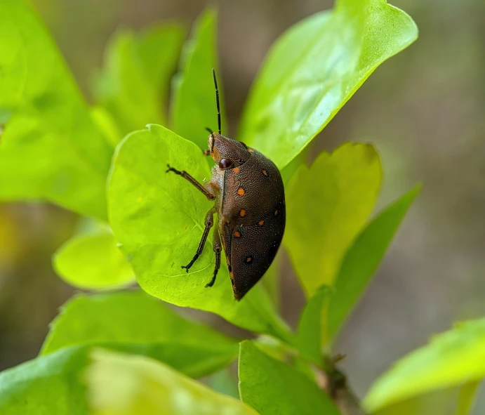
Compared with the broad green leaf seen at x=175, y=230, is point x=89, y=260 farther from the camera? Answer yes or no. yes
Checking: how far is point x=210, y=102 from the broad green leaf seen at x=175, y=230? 30 mm
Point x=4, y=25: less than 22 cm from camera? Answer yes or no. yes
